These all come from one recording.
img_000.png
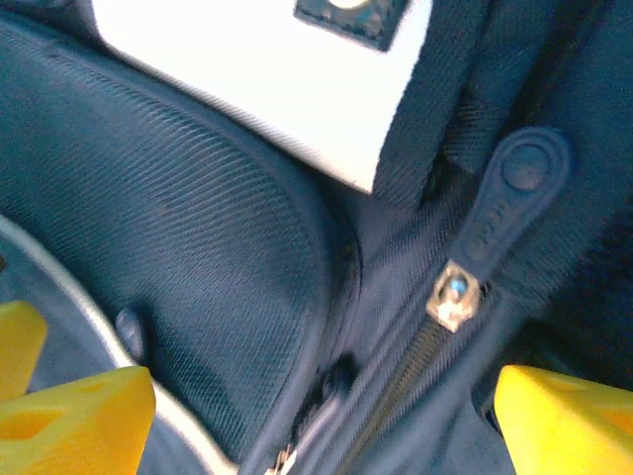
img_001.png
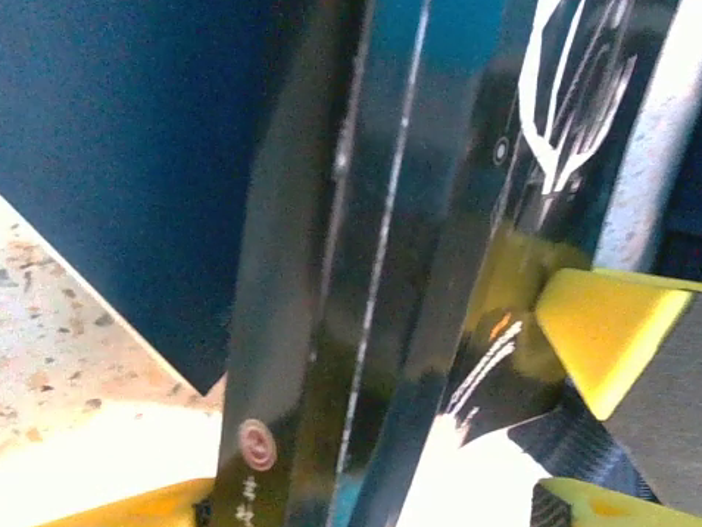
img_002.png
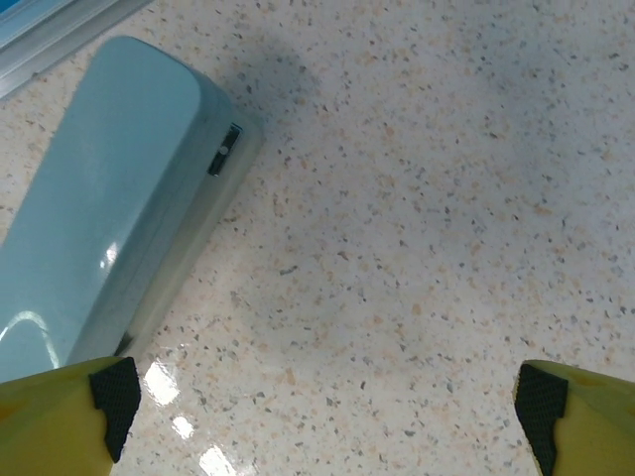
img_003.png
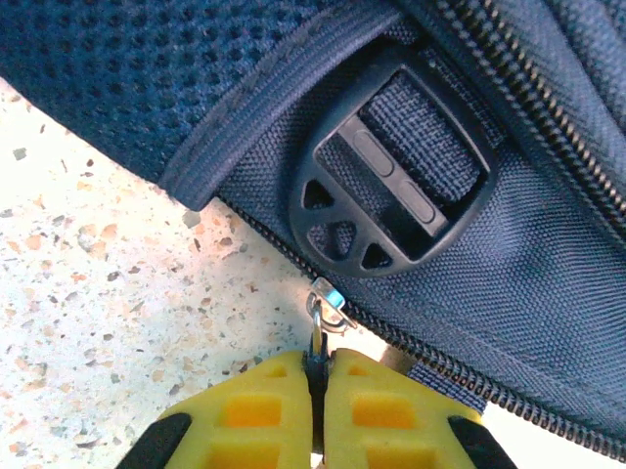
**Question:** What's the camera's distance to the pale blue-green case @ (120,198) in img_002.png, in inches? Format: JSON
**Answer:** {"answer_in": 4}

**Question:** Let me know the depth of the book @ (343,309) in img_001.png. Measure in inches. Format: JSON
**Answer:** {"answer_in": 2}

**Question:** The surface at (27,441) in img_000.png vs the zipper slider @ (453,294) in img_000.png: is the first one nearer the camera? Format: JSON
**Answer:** {"answer": true}

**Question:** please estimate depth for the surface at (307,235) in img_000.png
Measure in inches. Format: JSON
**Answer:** {"answer_in": 4}

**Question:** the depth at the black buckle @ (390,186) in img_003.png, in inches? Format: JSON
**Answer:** {"answer_in": 3}

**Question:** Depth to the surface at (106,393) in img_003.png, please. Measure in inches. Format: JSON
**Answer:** {"answer_in": 3}

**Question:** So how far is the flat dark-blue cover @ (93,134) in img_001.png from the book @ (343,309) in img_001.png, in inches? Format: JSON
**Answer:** {"answer_in": 2}

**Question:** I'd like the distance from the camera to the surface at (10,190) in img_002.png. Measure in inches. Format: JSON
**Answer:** {"answer_in": 6}

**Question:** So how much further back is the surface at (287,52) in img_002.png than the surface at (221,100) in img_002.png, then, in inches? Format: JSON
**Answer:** {"answer_in": 2}

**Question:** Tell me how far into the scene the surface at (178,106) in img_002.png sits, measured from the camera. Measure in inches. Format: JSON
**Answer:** {"answer_in": 4}

